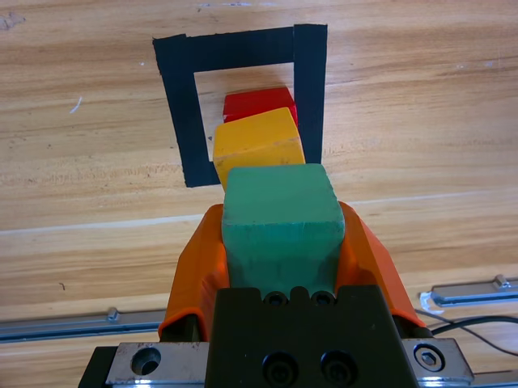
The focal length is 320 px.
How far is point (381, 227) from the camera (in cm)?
27.4
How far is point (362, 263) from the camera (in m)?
0.098
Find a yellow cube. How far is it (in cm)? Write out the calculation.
Pixel: (263, 139)
Edges: (213, 159), (298, 132)
Apparent span = √((298 − 213)² + (159 − 132)²) = 89 px
True span ≈ 4.0 cm
Depth = focal length × true span ÷ apparent span = 320 × 4.0 ÷ 89 = 14.4 cm
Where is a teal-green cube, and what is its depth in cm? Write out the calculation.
Pixel: (283, 224)
Edges: (223, 233), (345, 227)
Apparent span = √((345 − 223)² + (233 − 227)²) = 122 px
True span ≈ 4.1 cm
Depth = focal length × true span ÷ apparent span = 320 × 4.1 ÷ 122 = 10.8 cm
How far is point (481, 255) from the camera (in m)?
0.299
